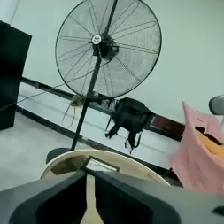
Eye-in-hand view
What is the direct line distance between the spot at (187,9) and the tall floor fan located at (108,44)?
roughly 141.7 centimeters

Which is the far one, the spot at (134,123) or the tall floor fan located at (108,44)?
My answer is the spot at (134,123).

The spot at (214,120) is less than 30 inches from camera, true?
no

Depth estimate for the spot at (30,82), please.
I'd estimate 192.9 centimeters.

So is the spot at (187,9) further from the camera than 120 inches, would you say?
no

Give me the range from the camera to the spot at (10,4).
About 151.4 centimeters.

